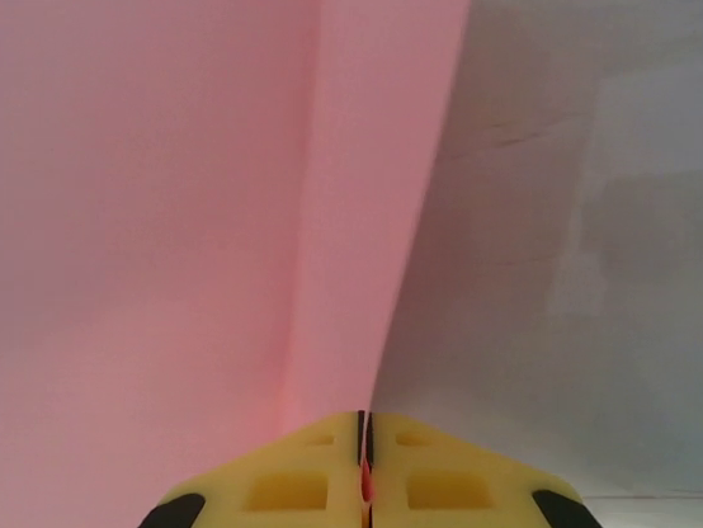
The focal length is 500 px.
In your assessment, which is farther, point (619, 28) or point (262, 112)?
point (262, 112)

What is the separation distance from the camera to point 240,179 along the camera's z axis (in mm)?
150

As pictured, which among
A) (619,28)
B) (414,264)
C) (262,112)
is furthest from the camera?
(262,112)

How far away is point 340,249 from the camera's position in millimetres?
141

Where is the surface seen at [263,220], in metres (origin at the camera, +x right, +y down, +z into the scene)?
(-0.026, -0.013, 0.150)

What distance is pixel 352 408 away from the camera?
140 millimetres

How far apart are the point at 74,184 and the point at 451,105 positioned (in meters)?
0.119

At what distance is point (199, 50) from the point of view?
0.149 metres

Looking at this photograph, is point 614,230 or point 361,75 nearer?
point 614,230

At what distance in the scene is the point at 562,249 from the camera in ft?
0.354

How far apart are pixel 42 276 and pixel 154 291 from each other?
1.50 inches

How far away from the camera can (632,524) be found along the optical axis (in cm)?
10.4

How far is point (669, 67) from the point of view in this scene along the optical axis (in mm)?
96

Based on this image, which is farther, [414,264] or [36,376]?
[36,376]

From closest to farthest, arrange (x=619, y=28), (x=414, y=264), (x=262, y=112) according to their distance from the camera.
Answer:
(x=619, y=28), (x=414, y=264), (x=262, y=112)

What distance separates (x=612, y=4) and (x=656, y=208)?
0.043m

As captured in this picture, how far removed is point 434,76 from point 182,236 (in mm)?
88

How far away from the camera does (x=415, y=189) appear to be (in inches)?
5.03

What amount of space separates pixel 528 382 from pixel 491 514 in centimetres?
6.0

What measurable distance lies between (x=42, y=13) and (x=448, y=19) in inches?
5.06

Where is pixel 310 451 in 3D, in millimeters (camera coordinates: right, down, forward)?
(-6, 28, 75)

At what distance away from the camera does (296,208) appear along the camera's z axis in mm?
148

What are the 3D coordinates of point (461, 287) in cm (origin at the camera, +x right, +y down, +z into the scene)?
(2.7, 0.6, 12.0)
